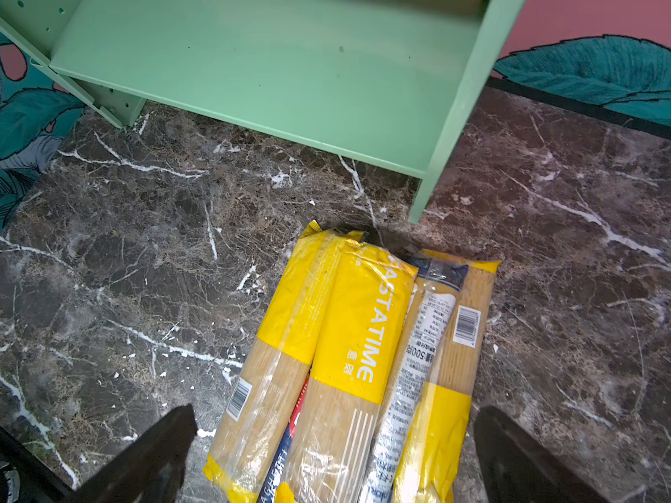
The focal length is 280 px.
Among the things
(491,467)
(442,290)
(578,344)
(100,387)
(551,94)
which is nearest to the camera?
(491,467)

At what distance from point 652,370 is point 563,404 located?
0.102 metres

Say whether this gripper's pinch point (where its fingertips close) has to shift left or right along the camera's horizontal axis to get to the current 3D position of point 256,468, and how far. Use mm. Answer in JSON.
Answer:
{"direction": "left", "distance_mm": 80}

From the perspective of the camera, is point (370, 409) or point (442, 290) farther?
point (442, 290)

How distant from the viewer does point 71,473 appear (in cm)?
35.1

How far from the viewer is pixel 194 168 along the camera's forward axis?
444mm

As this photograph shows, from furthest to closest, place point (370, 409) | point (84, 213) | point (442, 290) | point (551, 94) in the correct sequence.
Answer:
point (84, 213)
point (551, 94)
point (442, 290)
point (370, 409)

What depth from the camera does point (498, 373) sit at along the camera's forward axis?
1.063ft

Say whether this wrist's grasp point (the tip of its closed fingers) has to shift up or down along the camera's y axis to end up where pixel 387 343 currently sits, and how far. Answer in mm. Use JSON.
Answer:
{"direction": "down", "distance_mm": 36}

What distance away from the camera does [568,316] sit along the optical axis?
0.330 metres

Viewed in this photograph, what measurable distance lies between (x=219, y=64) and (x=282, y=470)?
41.6 cm

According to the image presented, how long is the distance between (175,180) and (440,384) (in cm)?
45.4

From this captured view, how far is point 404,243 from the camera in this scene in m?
0.375

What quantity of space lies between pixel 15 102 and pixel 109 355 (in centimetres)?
43.1

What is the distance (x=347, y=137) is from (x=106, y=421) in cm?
45.0

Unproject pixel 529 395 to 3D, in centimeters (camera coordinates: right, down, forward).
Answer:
(21.8, 15.2, 31.5)

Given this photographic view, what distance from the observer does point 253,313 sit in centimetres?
37.4

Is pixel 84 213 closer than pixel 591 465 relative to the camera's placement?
No

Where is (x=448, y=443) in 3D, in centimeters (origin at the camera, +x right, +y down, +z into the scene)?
(11.5, 18.2, 28.3)

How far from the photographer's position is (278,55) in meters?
0.316

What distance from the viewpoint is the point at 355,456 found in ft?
0.861

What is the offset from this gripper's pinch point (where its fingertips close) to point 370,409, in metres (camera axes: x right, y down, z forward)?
(0.036, 0.092, 0.180)

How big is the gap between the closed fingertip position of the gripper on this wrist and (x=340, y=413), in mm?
205

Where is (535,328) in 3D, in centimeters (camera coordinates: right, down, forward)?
(23.4, 8.5, 33.1)

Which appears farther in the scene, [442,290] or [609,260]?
[609,260]

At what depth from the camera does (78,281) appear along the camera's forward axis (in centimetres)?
42.0

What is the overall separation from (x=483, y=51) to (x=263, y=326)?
30.8cm
